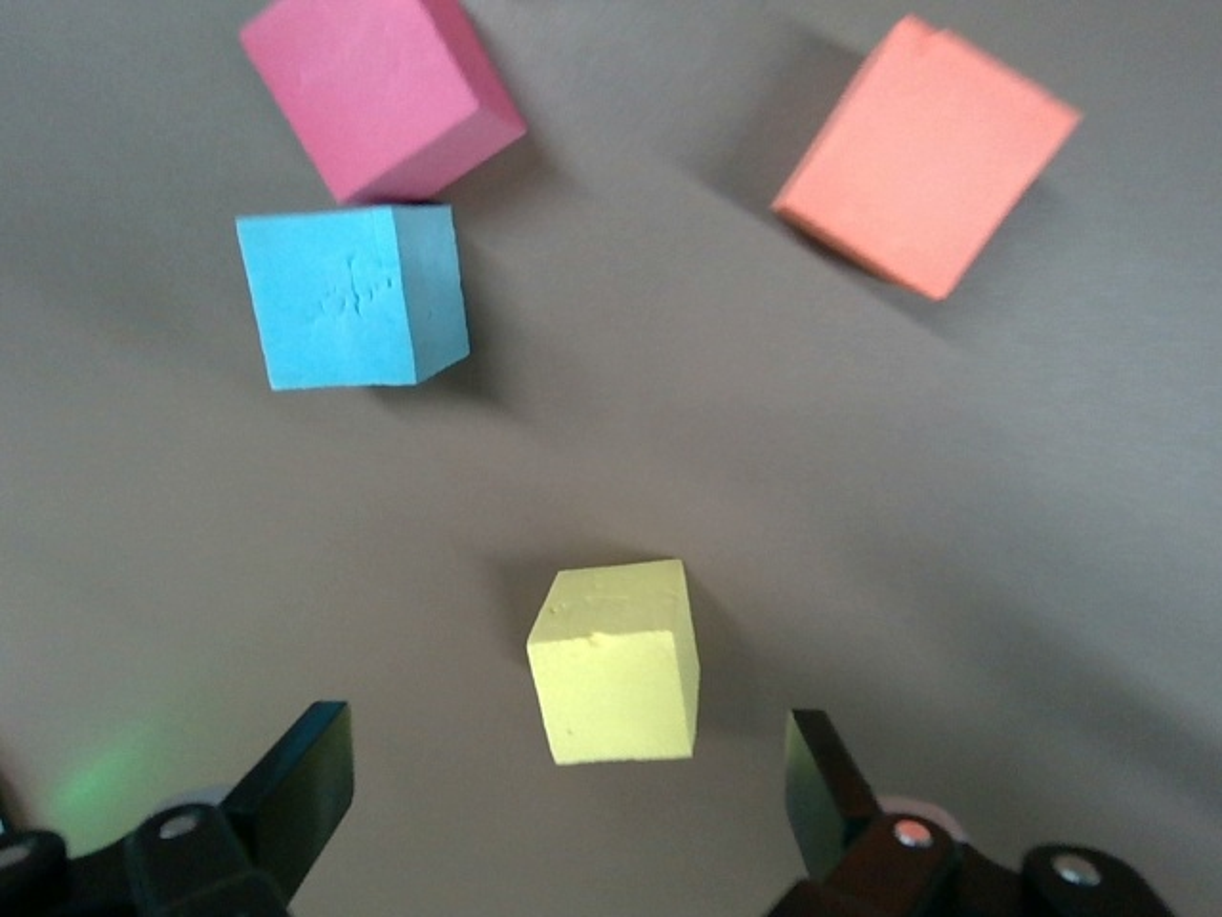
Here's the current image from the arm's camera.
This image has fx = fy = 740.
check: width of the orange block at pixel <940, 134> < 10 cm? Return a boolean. true
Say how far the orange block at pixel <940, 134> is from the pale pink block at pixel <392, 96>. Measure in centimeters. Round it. about 17 cm
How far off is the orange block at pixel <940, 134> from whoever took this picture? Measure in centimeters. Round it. about 22 cm
